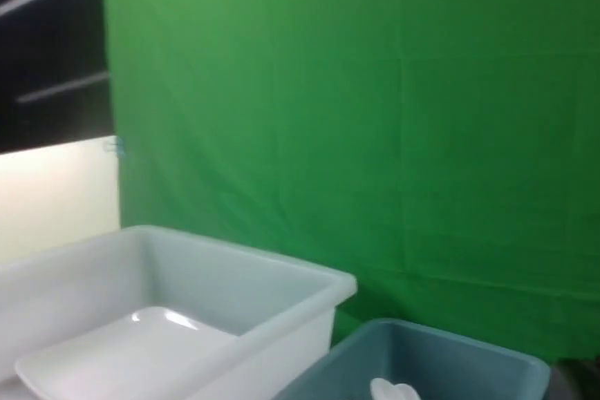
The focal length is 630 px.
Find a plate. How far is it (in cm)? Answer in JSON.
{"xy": [84, 374], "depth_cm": 79.7}
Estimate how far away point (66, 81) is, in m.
1.198
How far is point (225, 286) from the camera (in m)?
0.873
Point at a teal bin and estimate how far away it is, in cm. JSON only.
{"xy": [477, 379], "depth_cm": 73.8}
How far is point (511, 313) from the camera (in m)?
0.717
